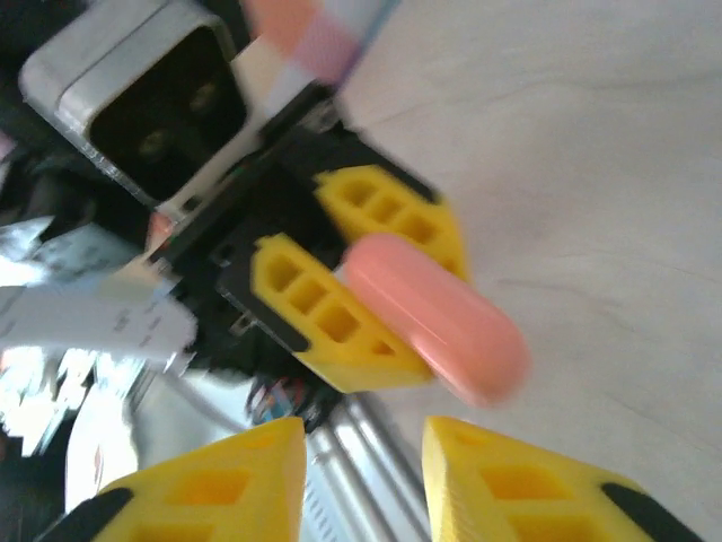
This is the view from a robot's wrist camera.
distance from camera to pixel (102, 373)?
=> 40.6 in.
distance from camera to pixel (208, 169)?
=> 6.2 in.
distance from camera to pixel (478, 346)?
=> 4.3 in.
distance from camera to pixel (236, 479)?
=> 2.7 in.
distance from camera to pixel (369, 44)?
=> 28.3 in.
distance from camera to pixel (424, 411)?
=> 16.1 in.
